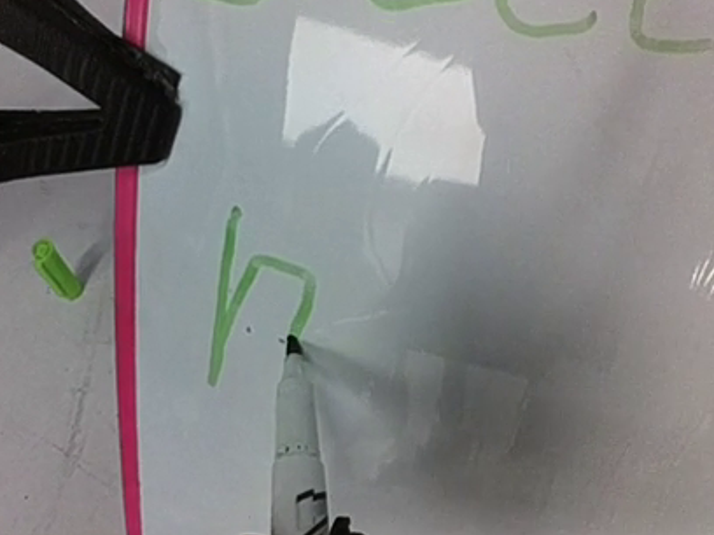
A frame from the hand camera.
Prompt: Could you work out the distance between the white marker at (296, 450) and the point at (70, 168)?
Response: 7.7cm

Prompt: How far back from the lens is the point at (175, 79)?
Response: 12.2cm

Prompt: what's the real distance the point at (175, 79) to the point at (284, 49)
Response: 2.6cm

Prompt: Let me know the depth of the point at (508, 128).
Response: 11.0cm

